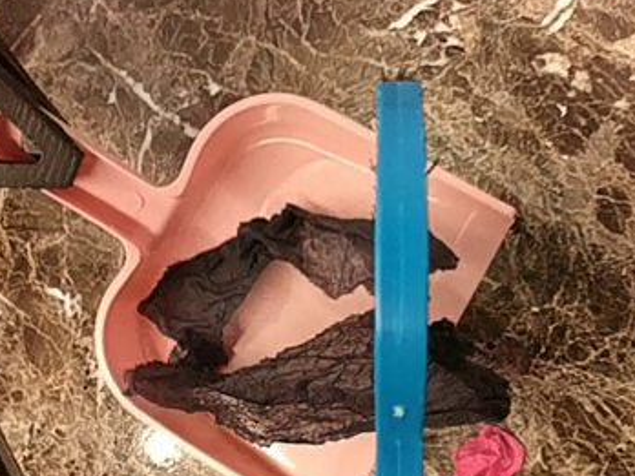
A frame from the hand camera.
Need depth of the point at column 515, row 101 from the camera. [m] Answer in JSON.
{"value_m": 0.249}
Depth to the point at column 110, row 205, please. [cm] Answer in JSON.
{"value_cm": 24.0}
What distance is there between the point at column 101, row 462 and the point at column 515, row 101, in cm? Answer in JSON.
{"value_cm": 25.3}
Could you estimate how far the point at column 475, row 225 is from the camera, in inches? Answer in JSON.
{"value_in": 9.1}
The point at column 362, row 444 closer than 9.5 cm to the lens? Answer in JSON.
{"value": false}
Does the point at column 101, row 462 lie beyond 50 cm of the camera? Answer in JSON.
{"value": false}
